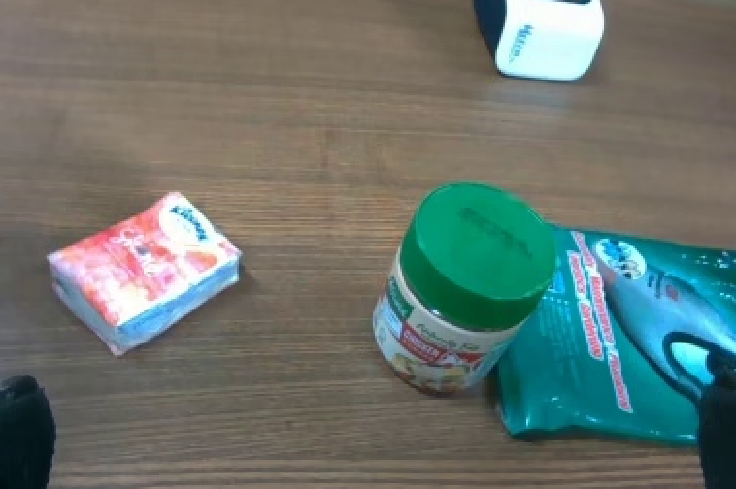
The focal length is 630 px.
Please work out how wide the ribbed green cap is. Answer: 0.061 m.
